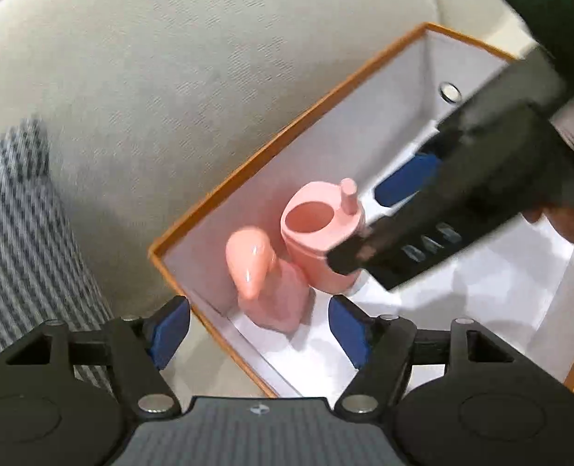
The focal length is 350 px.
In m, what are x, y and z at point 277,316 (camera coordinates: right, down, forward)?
(-0.005, 0.049, 0.196)

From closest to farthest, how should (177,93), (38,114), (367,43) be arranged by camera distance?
1. (38,114)
2. (177,93)
3. (367,43)

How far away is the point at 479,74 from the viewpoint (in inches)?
8.36

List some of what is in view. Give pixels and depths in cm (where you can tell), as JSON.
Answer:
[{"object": "pink cup-shaped container", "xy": [315, 235]}, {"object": "beige sofa", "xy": [164, 73], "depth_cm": 20.8}, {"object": "pink pump bottle", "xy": [265, 281]}]

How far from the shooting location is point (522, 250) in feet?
0.70

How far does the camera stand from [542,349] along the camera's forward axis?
178mm

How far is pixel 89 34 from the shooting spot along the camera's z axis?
171 mm

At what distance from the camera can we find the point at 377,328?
0.10m

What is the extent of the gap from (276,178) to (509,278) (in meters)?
0.18

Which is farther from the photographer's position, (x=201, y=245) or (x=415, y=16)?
(x=415, y=16)

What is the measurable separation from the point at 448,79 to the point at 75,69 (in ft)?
0.91

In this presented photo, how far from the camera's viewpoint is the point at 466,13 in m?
0.34

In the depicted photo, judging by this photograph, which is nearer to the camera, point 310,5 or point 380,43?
point 310,5

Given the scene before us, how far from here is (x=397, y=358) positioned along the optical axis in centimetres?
7.8

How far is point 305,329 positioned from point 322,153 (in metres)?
0.12

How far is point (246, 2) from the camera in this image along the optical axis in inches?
8.53

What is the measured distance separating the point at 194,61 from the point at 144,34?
0.04 metres

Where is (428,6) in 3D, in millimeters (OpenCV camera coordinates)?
(168, -255, 307)
